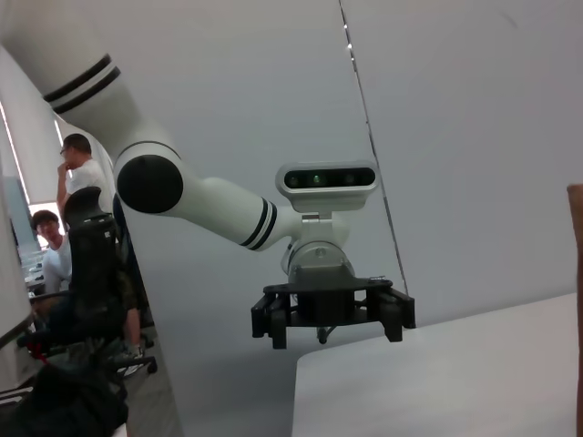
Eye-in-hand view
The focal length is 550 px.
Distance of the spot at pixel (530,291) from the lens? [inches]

33.3 in

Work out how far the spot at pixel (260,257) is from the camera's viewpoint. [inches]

33.0 in

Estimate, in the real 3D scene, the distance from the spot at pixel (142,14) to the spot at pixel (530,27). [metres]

0.553 m

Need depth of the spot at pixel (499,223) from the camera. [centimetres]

83.2 cm

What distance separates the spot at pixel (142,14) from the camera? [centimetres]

79.6 cm

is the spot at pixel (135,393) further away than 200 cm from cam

Yes

